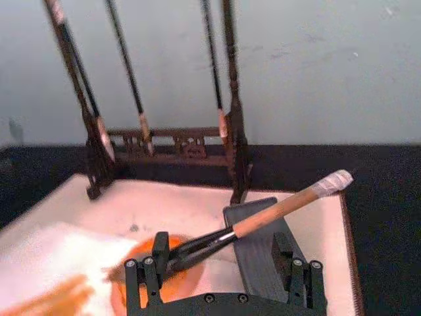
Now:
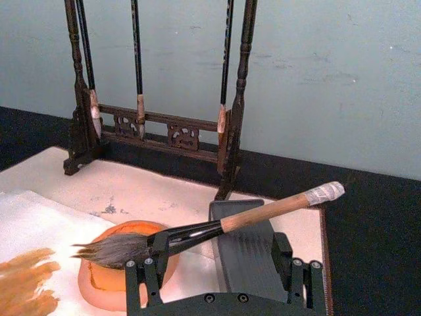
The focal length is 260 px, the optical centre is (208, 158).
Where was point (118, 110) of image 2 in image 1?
[125, 132]
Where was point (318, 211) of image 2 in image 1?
[337, 197]
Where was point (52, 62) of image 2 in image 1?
[62, 96]
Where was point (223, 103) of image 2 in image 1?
[220, 108]
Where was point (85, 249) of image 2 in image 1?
[114, 270]
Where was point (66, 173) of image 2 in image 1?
[90, 199]
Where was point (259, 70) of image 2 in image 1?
[255, 63]
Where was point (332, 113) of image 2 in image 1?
[339, 91]
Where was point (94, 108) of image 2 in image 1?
[103, 134]
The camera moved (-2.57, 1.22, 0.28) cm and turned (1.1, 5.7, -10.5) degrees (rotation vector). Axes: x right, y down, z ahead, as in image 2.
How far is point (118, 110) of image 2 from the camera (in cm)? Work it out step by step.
Same point in image 1: (125, 132)
Lens distortion: small
Corrected for the turn = (125, 132) rotated by (-1.1, -5.7, 10.5) degrees = (102, 119)
Disparity in x = 102 − 118 = -16 px
Pixels from centre = 102 − 208 = -106 px
Depth = (focal length × move right − pixels from centre × move ahead) / disparity = (260 × (-2.57) − (-106) × 0.28) / (-16) = (-668.2 − (-29.68)) / (-16) = -638.52 / (-16) = 39.9 cm
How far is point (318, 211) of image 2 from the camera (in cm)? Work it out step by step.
Same point in image 1: (337, 197)
Lens distortion: small
Corrected for the turn = (337, 197) rotated by (-1.1, -5.7, 10.5) degrees = (298, 220)
Disparity in x = 298 − 318 = -20 px
Pixels from centre = 298 − 208 = 90 px
Depth = (focal length × move right − pixels from centre × move ahead) / disparity = (260 × (-2.57) − 90 × 0.28) / (-20) = (-668.2 − 25.2) / (-20) = -693.4 / (-20) = 34.7 cm
